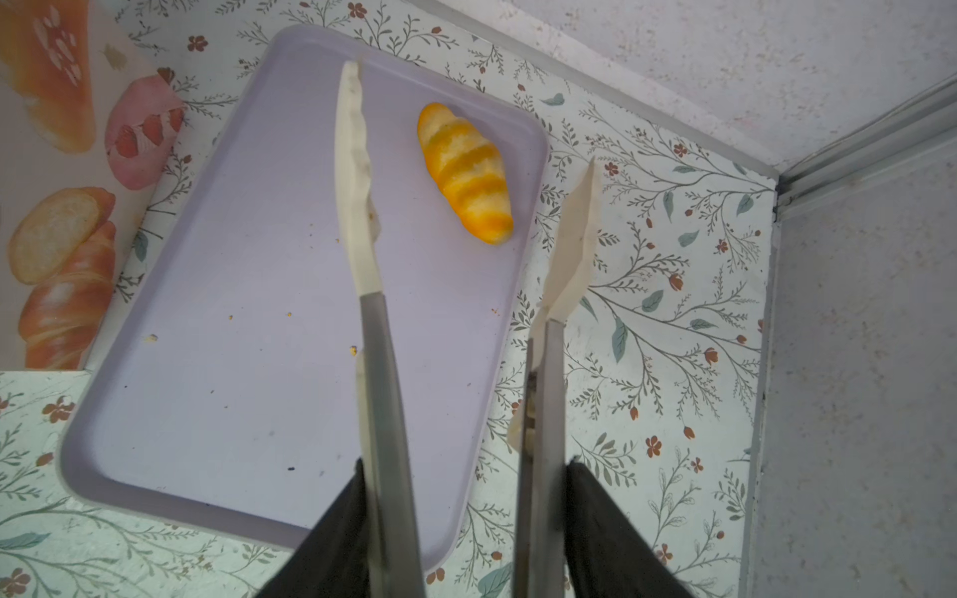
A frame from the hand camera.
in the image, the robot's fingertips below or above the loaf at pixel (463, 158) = below
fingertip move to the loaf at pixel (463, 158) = 0.6 centimetres left, then 5.4 centimetres up, then 23.5 centimetres forward
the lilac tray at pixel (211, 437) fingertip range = 24.1 centimetres
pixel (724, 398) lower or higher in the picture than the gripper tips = higher
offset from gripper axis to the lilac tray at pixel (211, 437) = 18.6 centimetres left, then 10.7 centimetres down
